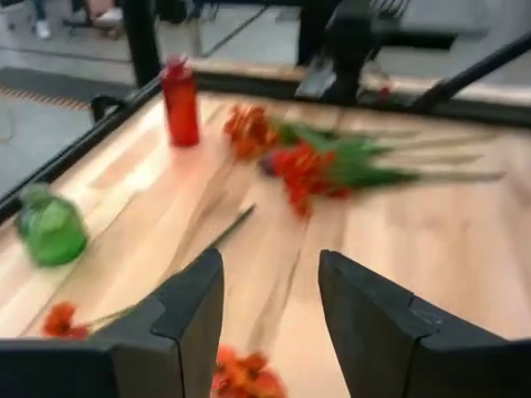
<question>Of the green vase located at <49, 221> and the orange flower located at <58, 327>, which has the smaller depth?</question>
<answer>Pretty sure it's the orange flower.</answer>
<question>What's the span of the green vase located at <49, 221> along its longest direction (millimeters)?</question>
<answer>Maybe 89 millimeters.</answer>
